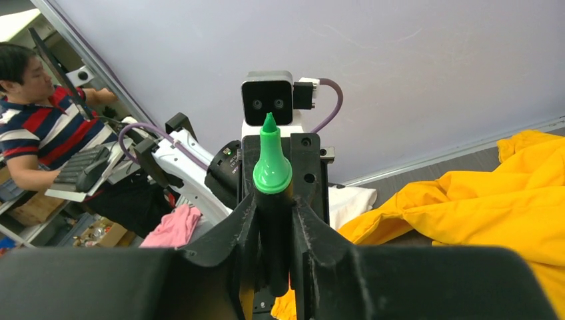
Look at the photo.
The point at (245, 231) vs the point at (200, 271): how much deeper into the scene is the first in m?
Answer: 0.048m.
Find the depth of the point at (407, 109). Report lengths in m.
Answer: 0.729m.
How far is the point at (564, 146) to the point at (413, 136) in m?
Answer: 0.333m.
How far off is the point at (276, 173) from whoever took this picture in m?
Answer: 0.108m.
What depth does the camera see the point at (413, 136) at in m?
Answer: 0.773m.
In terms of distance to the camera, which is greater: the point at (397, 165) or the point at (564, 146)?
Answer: The point at (397, 165).
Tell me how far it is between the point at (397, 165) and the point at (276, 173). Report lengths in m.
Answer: 0.784m.
